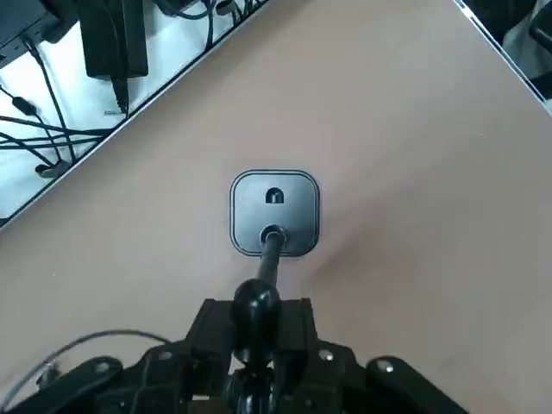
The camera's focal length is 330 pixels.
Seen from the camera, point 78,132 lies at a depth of 49 centimeters.
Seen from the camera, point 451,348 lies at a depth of 48 centimeters.
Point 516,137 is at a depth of 48 centimeters.
